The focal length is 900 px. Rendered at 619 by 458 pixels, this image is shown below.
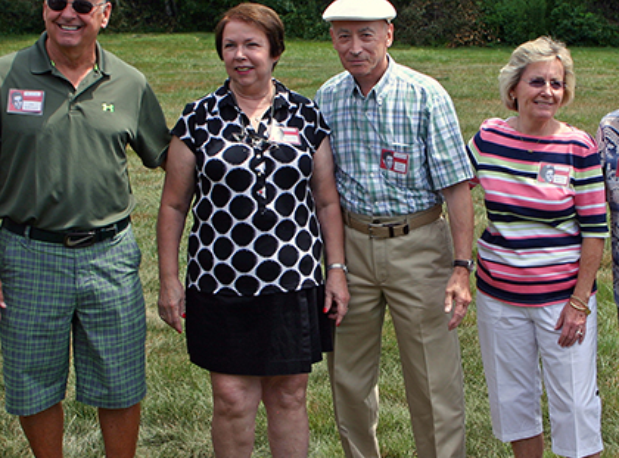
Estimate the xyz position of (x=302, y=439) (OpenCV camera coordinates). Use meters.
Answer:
(-0.02, 0.81, 3.44)

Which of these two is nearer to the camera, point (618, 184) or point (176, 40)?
point (618, 184)

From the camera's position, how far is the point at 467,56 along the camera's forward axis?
70.3ft

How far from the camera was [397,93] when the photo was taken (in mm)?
3253

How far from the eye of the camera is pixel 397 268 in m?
3.31

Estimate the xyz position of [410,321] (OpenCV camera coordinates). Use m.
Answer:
(0.38, 0.35, 3.35)

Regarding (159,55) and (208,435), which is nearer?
(208,435)

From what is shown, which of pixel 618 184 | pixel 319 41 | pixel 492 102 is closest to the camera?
pixel 618 184

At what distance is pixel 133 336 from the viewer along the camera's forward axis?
3482 mm

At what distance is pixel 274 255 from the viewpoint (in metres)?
3.17

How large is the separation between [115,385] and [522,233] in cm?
162

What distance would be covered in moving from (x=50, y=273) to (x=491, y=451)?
2046mm

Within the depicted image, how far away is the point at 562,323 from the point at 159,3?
2961 centimetres

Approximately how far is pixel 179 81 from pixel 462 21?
488 inches

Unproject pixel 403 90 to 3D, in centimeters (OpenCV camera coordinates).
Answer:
(34, -50, 326)

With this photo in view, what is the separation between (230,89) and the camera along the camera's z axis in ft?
10.7

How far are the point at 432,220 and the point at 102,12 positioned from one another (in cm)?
143

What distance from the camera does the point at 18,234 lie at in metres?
3.32

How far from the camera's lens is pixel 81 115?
323cm

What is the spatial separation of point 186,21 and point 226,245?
27.4 m

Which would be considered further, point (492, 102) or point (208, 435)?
point (492, 102)

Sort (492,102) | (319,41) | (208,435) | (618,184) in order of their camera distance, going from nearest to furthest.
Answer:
(618,184), (208,435), (492,102), (319,41)

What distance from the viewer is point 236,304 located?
320 cm
